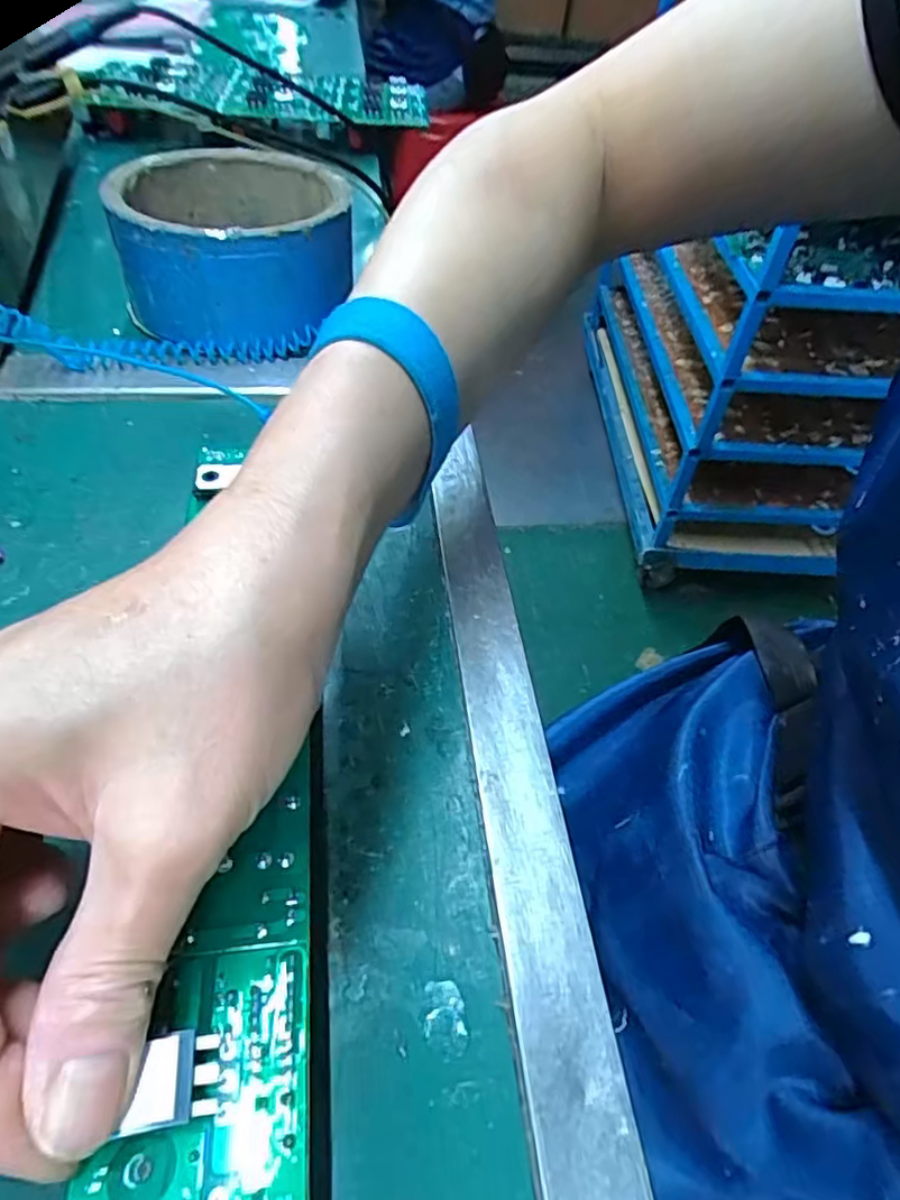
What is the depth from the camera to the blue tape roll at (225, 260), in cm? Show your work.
Edge pixels: (108, 228), (353, 228)
Actual size parallel to the image plane ≈ 13.1 cm
Size in the image = 353 - 108 = 245 px
Focal length ≈ 680 px
Distance from the camera = focal length · actual size / size in the image = 680 · 13.1 / 245 = 36.4 cm
